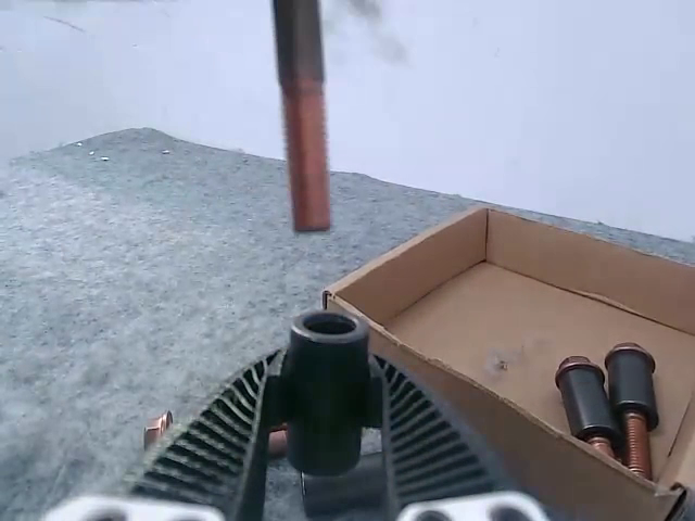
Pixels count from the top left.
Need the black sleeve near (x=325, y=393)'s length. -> 3.8 centimeters
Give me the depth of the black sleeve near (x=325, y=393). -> 10.9 centimeters
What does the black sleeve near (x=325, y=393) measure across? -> 2.0 centimeters
